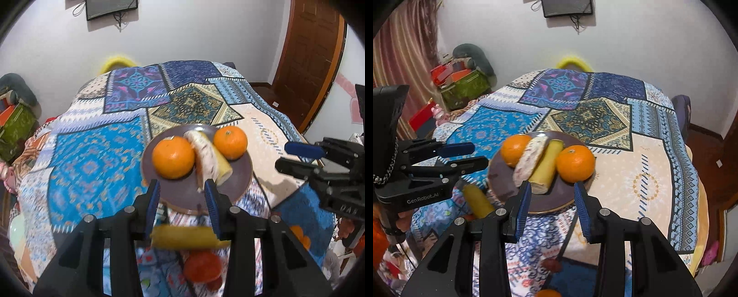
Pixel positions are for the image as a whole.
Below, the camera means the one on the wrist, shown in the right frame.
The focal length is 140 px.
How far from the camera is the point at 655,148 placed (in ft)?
0.853

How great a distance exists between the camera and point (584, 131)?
33.0 centimetres

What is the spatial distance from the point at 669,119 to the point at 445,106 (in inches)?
77.38

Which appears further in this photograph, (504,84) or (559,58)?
(504,84)

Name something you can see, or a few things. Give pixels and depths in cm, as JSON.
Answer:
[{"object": "loose yellow fruit", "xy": [478, 201], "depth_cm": 20.2}, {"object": "dark purple plate", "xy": [501, 175], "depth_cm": 25.3}]

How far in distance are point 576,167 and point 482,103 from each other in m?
0.444

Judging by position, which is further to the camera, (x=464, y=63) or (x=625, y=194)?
(x=464, y=63)

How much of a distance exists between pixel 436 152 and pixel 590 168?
0.224 metres

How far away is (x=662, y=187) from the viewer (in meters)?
0.192

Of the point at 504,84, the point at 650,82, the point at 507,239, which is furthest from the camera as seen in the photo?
the point at 504,84

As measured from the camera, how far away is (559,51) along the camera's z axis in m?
1.028

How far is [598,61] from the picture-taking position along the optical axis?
99.4 cm

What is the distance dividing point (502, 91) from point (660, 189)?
1.838 feet

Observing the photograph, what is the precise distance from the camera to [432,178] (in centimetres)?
9.6

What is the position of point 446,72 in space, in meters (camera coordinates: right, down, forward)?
(-1.133, -0.858, 1.025)

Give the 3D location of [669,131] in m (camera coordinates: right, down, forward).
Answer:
(0.324, -0.056, 0.285)

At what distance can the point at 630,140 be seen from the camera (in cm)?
28.7

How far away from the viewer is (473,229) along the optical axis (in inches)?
2.43
